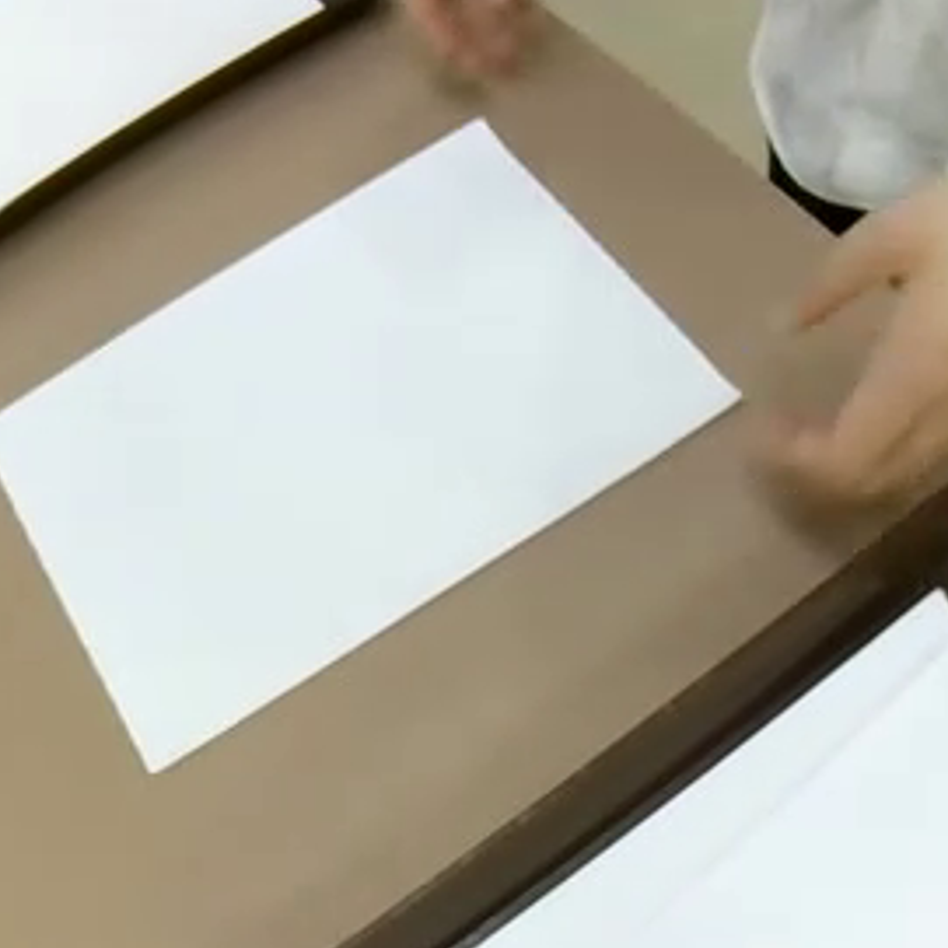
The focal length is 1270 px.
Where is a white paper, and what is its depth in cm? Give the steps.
Position in the image: (432, 369)
Edges: (65, 601), (606, 259)
Apparent span = sqrt((606 - 65)**2 + (601 - 259)**2) = 640 px
Real span ~ 29.0 cm
Depth = focal length * real span / apparent span = 1270 * 29.0 / 640 = 57.5 cm
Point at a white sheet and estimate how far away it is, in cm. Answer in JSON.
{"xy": [914, 851], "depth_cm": 43.8}
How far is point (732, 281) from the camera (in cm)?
54.9
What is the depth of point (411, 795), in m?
0.49
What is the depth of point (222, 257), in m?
0.60
